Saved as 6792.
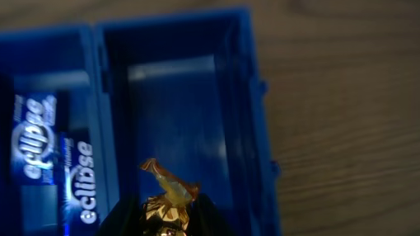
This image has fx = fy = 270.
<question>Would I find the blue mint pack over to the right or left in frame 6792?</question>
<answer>Left.</answer>
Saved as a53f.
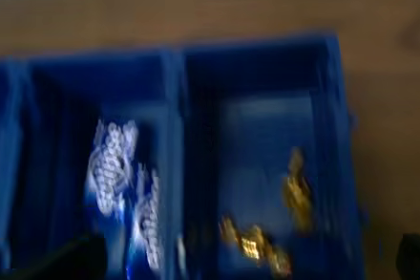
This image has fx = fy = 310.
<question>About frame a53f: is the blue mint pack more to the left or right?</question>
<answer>Left.</answer>
